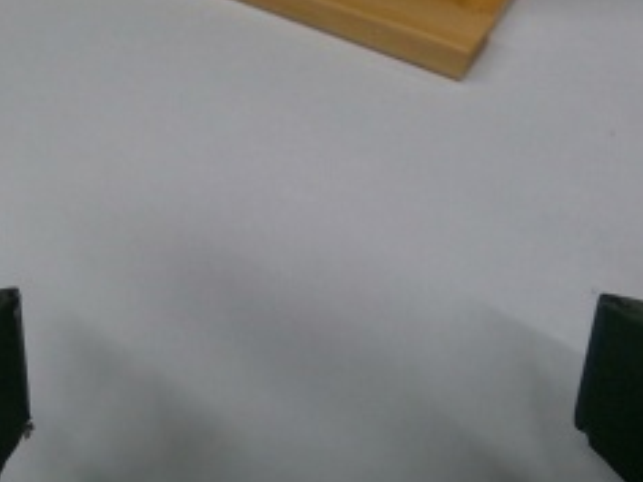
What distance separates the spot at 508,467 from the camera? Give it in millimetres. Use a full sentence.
The camera sees the spot at 508,467 at a depth of 115 millimetres.
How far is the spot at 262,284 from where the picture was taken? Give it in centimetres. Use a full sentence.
The distance from the camera to the spot at 262,284 is 13.4 centimetres.
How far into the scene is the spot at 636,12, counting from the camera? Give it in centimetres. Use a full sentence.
The distance between the lens and the spot at 636,12 is 19.9 centimetres.
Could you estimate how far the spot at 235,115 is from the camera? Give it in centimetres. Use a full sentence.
Looking through the camera, the spot at 235,115 is about 16.5 centimetres away.
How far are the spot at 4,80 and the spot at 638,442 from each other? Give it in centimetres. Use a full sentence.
The segment joining the spot at 4,80 and the spot at 638,442 has a length of 17.8 centimetres.
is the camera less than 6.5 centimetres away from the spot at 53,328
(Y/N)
N.
